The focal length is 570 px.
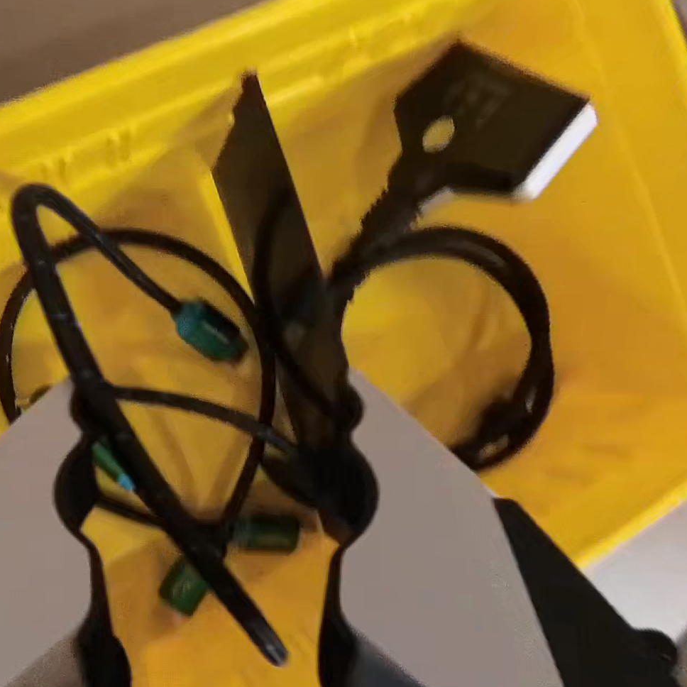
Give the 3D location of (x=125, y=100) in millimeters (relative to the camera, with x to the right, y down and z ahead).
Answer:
(-65, -70, 168)

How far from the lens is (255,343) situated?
0.271 metres

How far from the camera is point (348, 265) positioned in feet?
0.914

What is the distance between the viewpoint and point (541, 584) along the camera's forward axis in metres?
0.081

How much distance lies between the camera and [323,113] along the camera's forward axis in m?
0.278

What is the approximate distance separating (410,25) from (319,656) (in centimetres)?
23.1

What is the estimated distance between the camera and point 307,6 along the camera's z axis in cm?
18.3

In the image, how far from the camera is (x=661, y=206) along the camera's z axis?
27.3 centimetres

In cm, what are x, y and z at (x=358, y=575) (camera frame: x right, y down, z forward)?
(0.1, 3.2, 7.7)

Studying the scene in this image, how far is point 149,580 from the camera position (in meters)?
0.240

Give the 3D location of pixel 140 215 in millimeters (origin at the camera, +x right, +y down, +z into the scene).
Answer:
(-93, -56, 253)

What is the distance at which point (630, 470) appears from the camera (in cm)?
26.1

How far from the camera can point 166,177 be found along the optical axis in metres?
0.239
